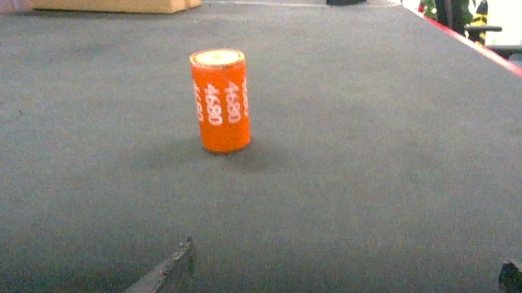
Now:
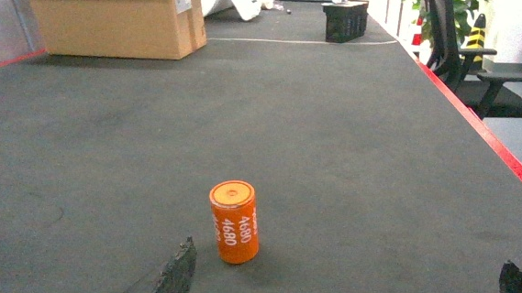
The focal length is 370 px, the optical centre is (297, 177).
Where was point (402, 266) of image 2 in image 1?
[423, 156]
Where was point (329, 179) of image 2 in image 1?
[333, 91]
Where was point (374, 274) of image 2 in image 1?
[390, 162]
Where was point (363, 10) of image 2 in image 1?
out of view
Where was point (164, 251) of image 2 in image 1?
[137, 142]
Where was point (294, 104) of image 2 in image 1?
[293, 42]
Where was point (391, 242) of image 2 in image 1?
[408, 137]
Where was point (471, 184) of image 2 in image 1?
[494, 97]
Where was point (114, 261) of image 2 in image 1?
[75, 150]
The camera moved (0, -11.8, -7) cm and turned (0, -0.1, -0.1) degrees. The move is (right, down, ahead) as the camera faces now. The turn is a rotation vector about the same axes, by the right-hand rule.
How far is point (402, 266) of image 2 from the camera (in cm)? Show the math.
Match in image 1: (423, 156)
Lens distortion: small
Corrected for the turn = (423, 156) rotated by (0, 0.1, 0.1) degrees = (424, 156)
Disparity in y = 156 - 266 = -110 px
Pixels from centre = 156 - 177 = -21 px
Depth = (focal length × move down - pixels from centre × move ahead) / disparity = (370 × (-11.8) - (-21) × (-7)) / (-110) = (-4366 - 147) / (-110) = -4513 / (-110) = 41.0 cm
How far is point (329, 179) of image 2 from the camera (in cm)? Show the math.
Match in image 1: (333, 91)
Lens distortion: small
Corrected for the turn = (333, 91) rotated by (0, 0.1, 0.1) degrees = (334, 91)
Disparity in y = 91 - 179 = -88 px
Pixels from centre = 91 - 177 = -86 px
Depth = (focal length × move down - pixels from centre × move ahead) / disparity = (370 × (-11.8) - (-86) × (-7)) / (-88) = (-4366 - 602) / (-88) = -4968 / (-88) = 56.5 cm
